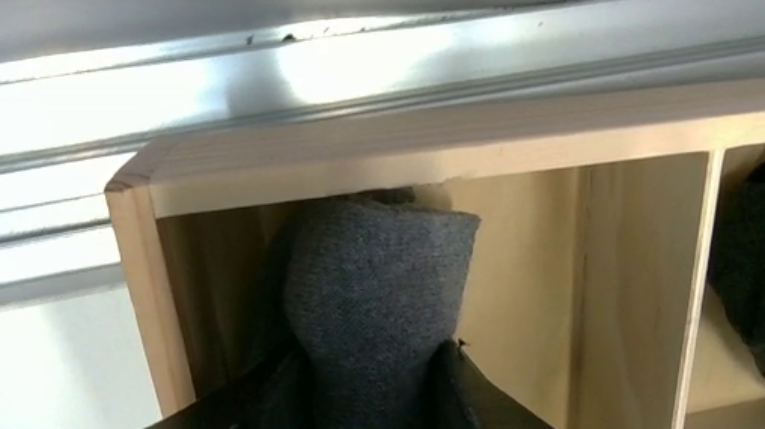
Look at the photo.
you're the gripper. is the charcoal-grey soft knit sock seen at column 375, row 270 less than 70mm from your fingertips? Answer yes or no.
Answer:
Yes.
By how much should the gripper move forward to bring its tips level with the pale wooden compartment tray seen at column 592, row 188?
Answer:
44mm.
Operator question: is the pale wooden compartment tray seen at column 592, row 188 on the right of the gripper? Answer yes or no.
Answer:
Yes.
